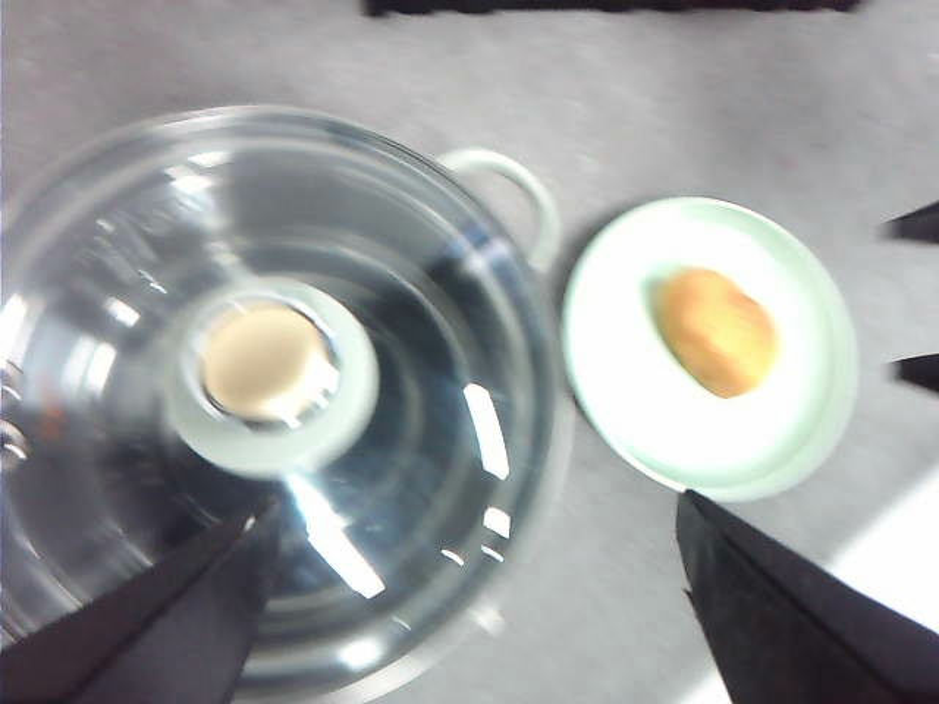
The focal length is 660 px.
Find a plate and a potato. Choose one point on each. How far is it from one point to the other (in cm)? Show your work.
Plate: at (616, 368), depth ≈ 45.1 cm
Potato: at (715, 330), depth ≈ 42.5 cm
Gap in the image plane ≈ 6.3 cm
Depth gap = 45.1 − 42.5 = 2.6 cm
Straight-line distance = √(gap in the image plane² + depth gap²) = √(6.3² + 2.6²) = 6.8 cm
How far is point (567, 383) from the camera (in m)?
0.295
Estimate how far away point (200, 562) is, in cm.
9.8
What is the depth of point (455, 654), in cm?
39.5
